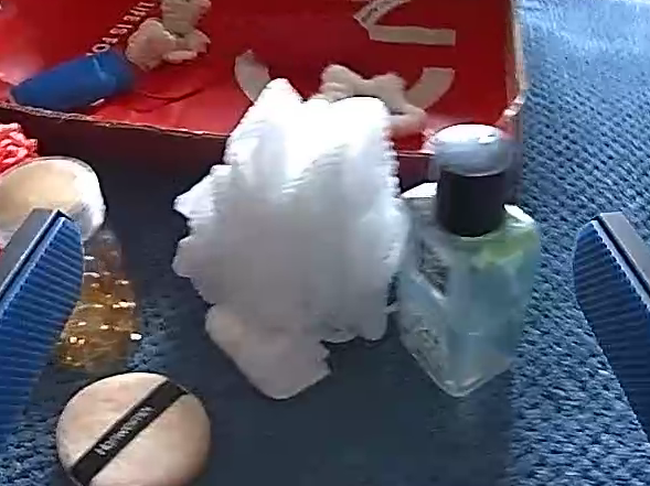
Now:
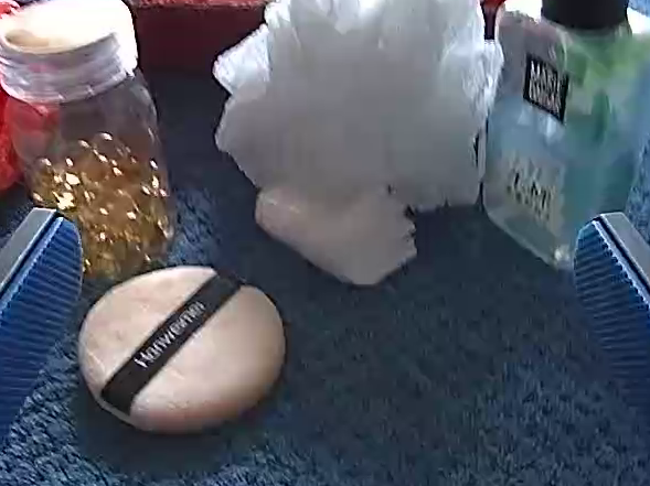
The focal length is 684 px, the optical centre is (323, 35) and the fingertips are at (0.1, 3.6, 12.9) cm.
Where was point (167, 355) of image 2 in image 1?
[120, 446]
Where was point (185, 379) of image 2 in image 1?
[131, 467]
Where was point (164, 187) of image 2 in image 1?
[133, 300]
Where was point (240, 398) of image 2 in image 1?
[170, 484]
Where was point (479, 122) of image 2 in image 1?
[388, 274]
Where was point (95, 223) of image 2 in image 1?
[74, 333]
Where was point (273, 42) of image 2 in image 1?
[218, 198]
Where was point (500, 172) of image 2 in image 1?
[407, 312]
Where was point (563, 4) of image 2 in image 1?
[447, 216]
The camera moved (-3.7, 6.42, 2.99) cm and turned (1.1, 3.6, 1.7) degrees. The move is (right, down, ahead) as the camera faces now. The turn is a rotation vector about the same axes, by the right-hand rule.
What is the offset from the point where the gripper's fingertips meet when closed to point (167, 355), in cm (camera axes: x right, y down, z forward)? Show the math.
Same point in image 1: (120, 446)
Lens distortion: too large to triangulate
Depth by eye ~ 15.6 cm
Right of the camera ~ -3.9 cm
Down from the camera ~ 8.1 cm
Offset = (right, down, depth) - fingertips = (-3.9, 8.1, 15.6) - (0.1, 3.6, 12.9) = (-4.0, 4.5, 2.7) cm
Would the fingertips close on that exact spot? no
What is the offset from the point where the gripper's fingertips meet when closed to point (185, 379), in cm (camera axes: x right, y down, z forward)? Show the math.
Same point in image 1: (131, 467)
Lens distortion: too large to triangulate
Depth by eye ~ 14.9 cm
Right of the camera ~ -3.3 cm
Down from the camera ~ 8.4 cm
Offset = (right, down, depth) - fingertips = (-3.3, 8.4, 14.9) - (0.1, 3.6, 12.9) = (-3.4, 4.8, 2.0) cm
Would the fingertips close on that exact spot? no
